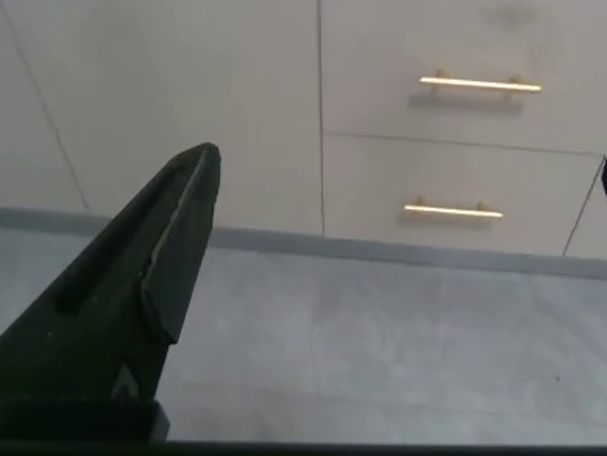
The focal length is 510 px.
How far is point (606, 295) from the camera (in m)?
0.832
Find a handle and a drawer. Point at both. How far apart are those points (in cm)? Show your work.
Handle: pixel (417, 206), depth ≈ 70.8 cm
Drawer: pixel (528, 185), depth ≈ 68.0 cm
Difference across the image ≈ 14.9 cm
Depth difference = 70.8 − 68.0 = 2.8 cm
Distance = √(difference across the image² + depth difference²) = √(14.9² + 2.8²) = 15.2 cm
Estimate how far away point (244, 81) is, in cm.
61.0
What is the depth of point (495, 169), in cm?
66.6
